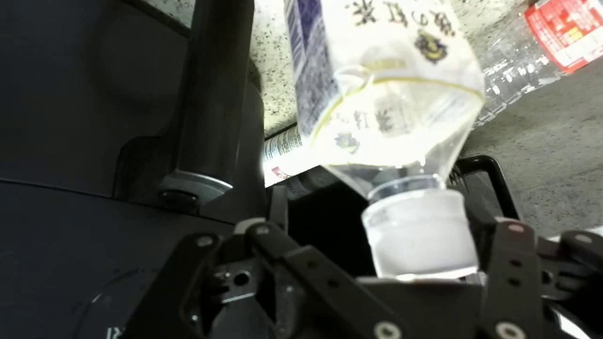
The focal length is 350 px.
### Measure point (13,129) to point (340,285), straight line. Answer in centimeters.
about 16.0 cm

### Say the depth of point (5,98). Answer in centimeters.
about 15.5 cm

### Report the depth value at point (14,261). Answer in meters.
about 0.139 m

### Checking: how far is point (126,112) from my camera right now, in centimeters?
about 19.5 cm

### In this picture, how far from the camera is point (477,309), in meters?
about 0.087 m

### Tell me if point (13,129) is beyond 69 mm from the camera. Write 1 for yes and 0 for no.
1

